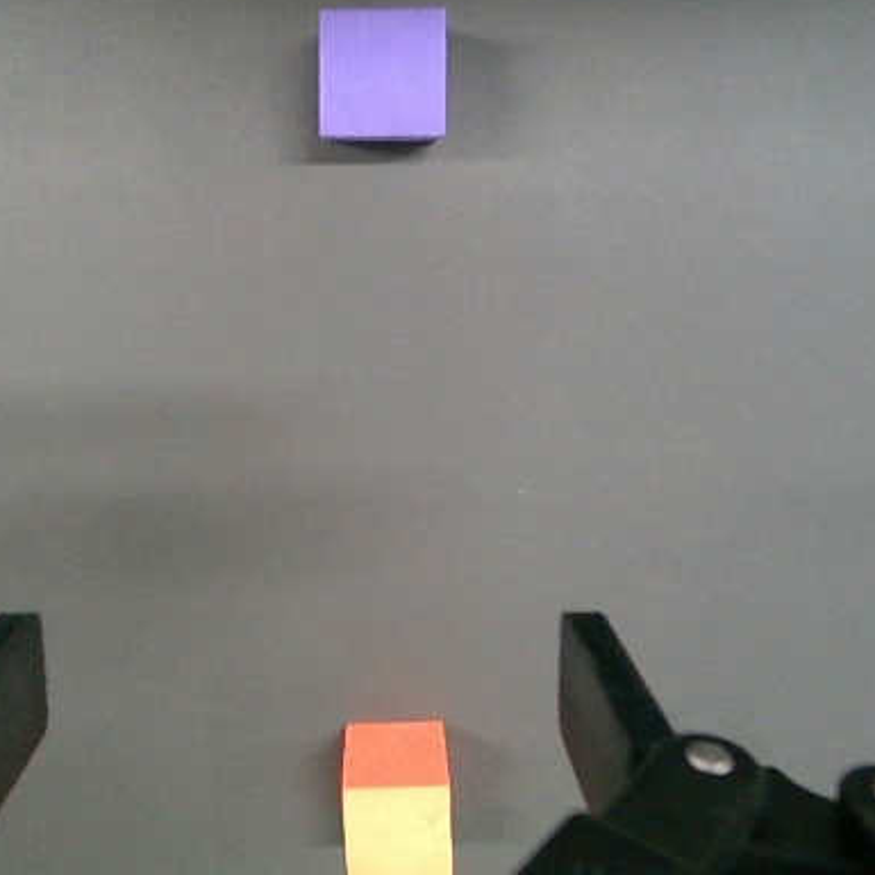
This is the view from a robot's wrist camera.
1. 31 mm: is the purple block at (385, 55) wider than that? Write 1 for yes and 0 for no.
1
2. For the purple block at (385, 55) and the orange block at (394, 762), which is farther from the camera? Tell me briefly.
The orange block, by depth.
